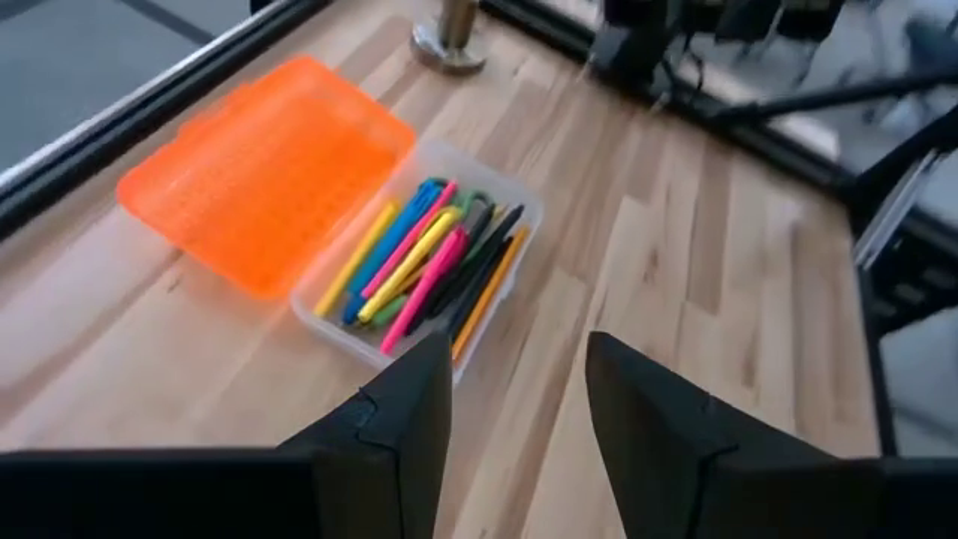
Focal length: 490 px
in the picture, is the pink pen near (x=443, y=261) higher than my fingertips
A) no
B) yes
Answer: B) yes
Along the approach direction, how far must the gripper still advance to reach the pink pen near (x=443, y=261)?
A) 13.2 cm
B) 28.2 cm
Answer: B) 28.2 cm
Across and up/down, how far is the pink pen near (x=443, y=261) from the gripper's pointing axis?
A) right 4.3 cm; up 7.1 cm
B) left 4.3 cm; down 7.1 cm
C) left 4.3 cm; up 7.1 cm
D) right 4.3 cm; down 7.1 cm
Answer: B) left 4.3 cm; down 7.1 cm
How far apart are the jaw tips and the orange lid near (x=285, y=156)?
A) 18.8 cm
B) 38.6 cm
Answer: B) 38.6 cm
